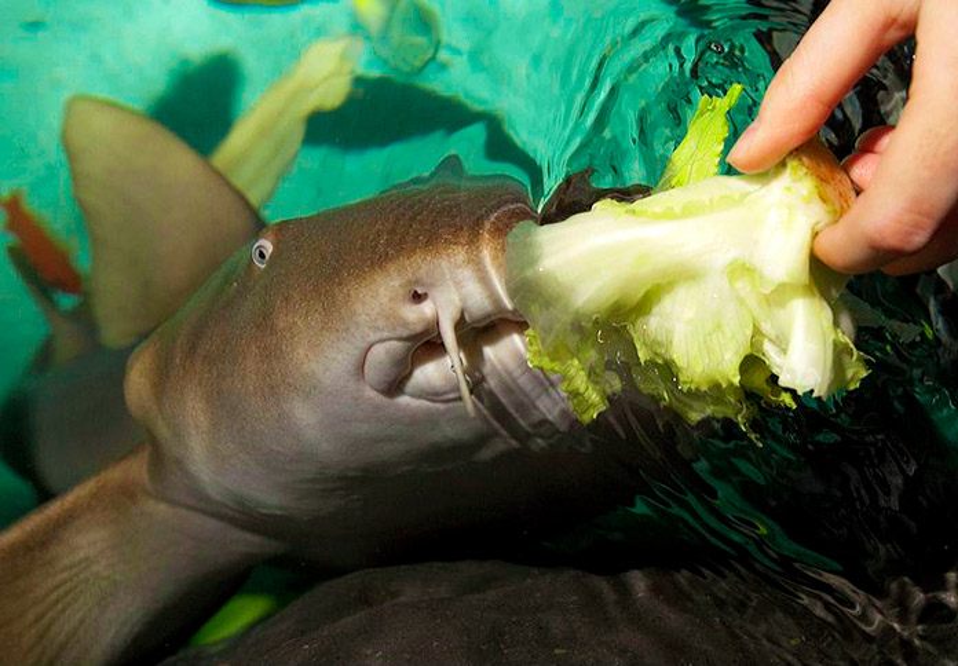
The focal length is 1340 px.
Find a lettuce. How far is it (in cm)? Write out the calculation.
Location: (691, 285)
Endpoints: (526, 318), (837, 274)
Apparent span = sqrt((837 - 526)**2 + (318 - 274)**2) = 314 px
True span ~ 15.0 cm
Distance = focal length * true span / apparent span = 1340 * 15.0 / 314 = 64.0 cm
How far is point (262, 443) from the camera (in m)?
0.800
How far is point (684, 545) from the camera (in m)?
0.881
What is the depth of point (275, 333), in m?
0.758
